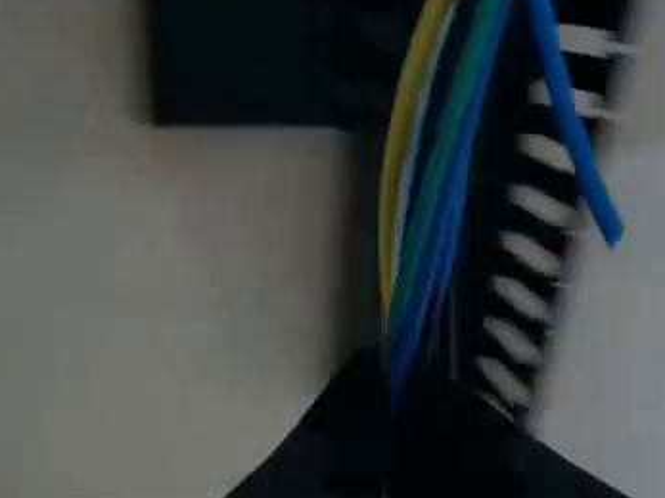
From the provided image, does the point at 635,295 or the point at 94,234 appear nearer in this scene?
the point at 94,234

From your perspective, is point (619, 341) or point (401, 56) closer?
point (401, 56)

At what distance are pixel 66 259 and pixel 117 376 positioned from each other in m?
0.043

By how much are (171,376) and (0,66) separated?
0.339 feet

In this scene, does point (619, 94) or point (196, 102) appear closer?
point (196, 102)

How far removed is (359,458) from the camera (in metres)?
0.066

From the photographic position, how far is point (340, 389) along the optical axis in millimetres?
85

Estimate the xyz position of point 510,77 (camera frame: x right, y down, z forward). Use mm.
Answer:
(47, -46, 167)

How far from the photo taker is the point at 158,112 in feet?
0.538

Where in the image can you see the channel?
(560, 171)

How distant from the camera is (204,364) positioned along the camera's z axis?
204 mm

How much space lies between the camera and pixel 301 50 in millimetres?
165

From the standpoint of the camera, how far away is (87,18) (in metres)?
0.153

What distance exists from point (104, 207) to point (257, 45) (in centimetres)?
6.1

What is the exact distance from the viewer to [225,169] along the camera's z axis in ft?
0.582

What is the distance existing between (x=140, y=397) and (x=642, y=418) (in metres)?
0.214

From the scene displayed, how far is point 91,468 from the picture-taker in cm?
21.0

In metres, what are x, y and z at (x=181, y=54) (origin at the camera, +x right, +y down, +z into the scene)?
(-0.038, -0.049, 0.159)
